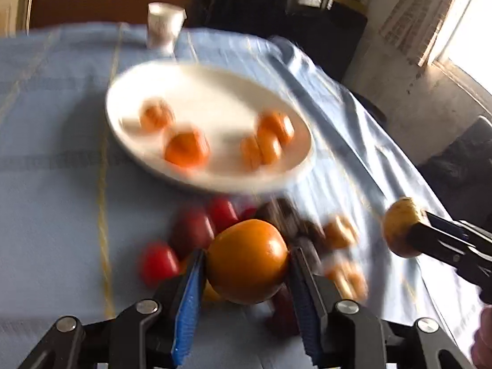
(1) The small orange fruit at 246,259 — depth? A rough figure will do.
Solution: 4 inches
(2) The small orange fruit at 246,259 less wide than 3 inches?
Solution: yes
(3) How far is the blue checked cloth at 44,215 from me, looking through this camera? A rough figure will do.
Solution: 7 inches
